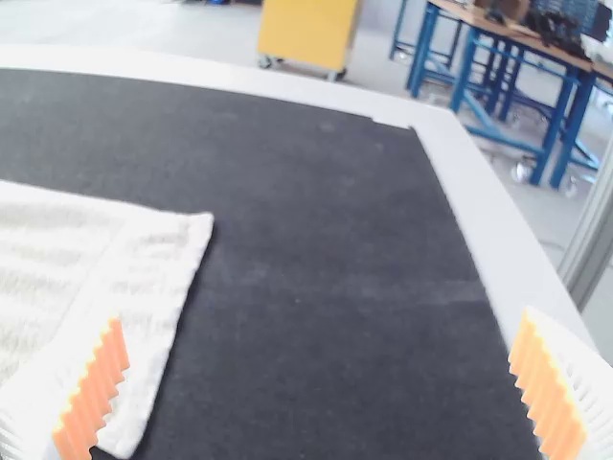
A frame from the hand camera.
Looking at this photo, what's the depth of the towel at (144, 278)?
roughly 40.8 cm
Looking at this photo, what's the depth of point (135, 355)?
roughly 33.7 cm
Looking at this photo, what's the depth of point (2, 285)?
roughly 35.4 cm
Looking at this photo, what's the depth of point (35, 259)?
roughly 39.1 cm
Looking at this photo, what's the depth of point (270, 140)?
roughly 71.8 cm
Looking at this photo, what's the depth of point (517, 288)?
roughly 52.9 cm
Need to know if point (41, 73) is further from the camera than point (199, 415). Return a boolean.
true
